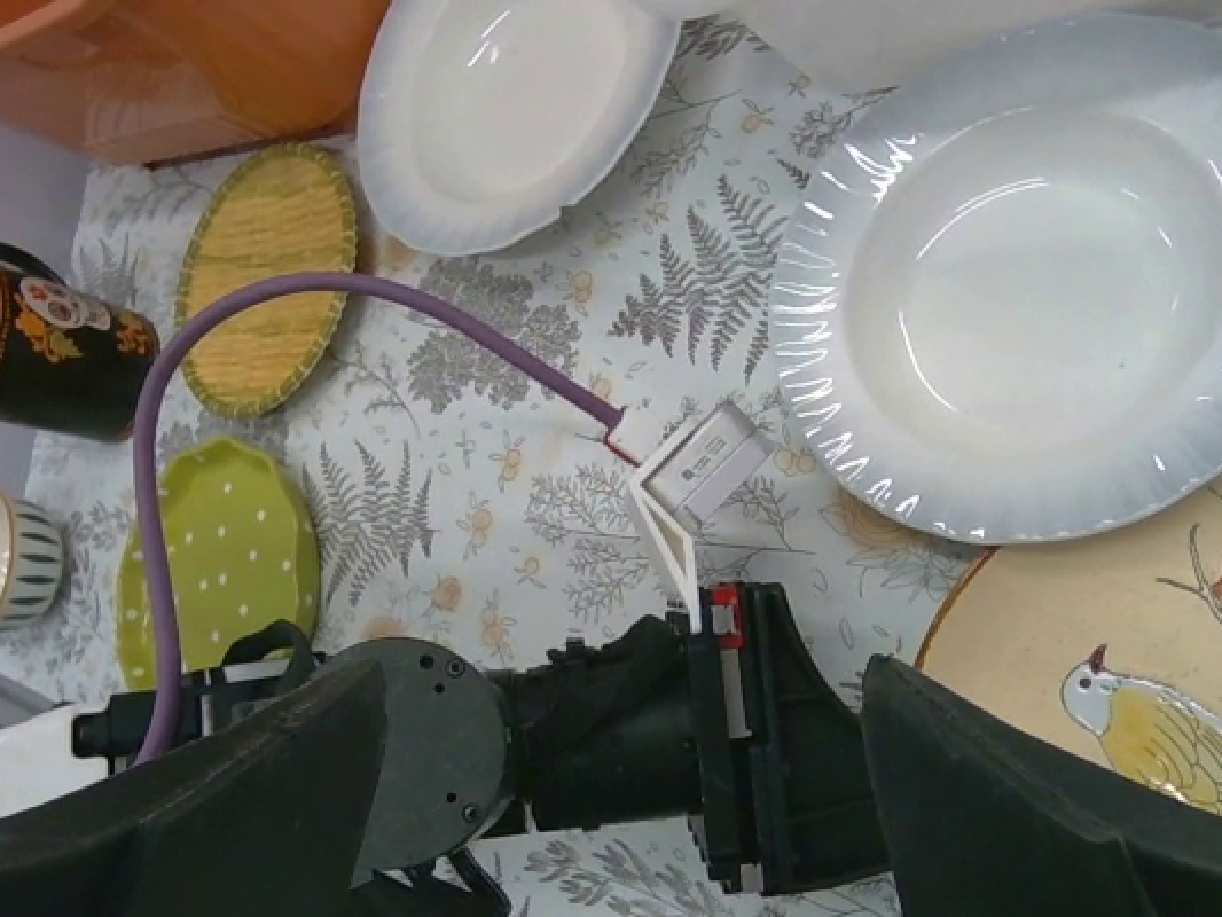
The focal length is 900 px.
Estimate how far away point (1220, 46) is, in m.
0.280
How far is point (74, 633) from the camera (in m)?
0.684
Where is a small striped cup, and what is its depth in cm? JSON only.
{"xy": [5, 551], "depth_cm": 65.0}
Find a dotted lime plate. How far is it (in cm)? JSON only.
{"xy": [235, 516], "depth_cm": 57.4}
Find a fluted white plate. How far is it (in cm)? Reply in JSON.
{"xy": [500, 104], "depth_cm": 48.1}
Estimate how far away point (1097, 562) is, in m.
0.304
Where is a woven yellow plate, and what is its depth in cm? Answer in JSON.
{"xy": [280, 216], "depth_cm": 57.9}
